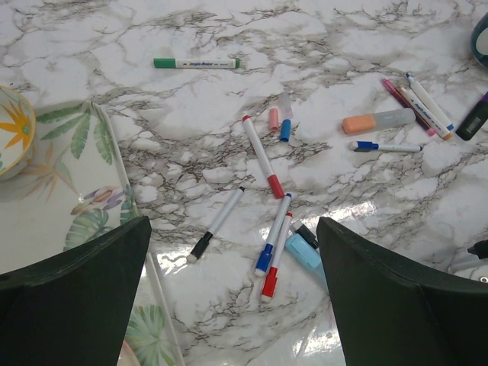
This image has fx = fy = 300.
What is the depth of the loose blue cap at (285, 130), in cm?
43.6
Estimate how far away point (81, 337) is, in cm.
8.9
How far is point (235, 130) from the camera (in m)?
0.413
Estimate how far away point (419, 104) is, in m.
0.457
